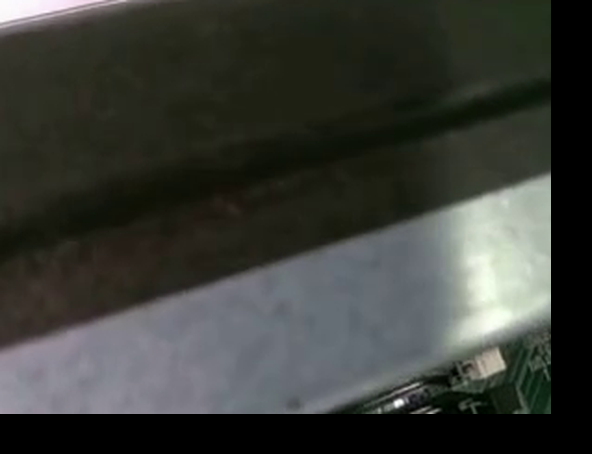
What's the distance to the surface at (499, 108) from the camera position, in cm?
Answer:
3.2 cm
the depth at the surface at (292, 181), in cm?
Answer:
3.1 cm
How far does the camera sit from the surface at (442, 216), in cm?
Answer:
3.1 cm
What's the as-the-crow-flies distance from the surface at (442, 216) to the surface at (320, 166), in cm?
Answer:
0.6 cm
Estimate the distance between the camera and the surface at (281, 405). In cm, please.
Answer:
3.0 cm
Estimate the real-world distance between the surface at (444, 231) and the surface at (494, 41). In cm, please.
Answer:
0.9 cm
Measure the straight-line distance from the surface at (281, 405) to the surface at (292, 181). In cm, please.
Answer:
0.9 cm
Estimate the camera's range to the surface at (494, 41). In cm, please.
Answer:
3.2 cm
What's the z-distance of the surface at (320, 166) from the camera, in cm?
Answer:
3.1 cm
